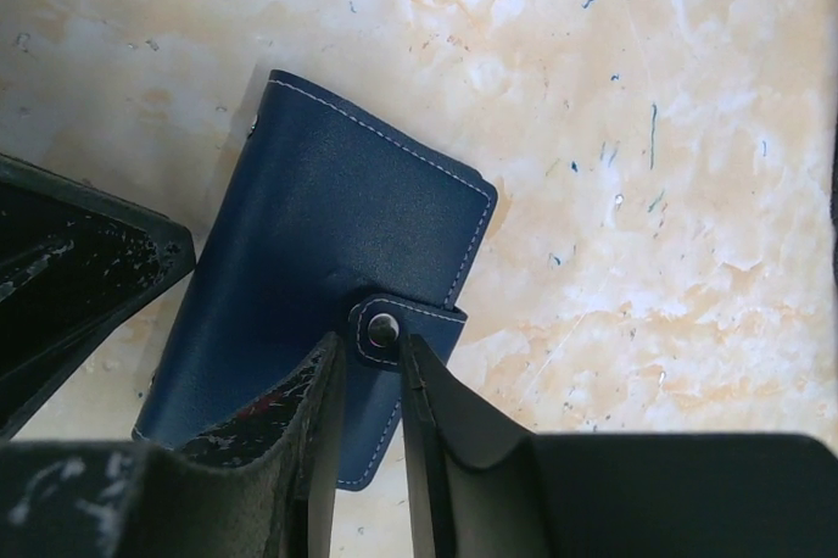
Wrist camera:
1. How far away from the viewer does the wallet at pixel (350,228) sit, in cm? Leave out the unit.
14.6
